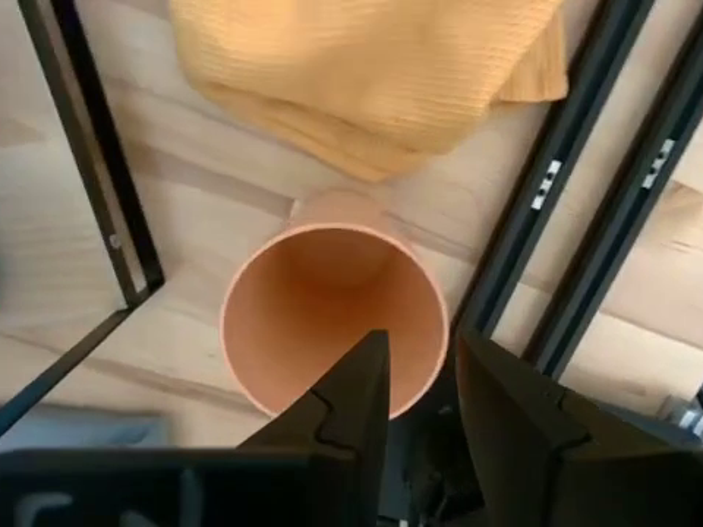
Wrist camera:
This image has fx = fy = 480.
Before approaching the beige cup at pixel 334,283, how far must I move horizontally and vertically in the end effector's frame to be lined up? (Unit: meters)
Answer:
left by 0.04; down by 0.05
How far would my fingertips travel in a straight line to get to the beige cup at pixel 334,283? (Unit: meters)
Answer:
0.18
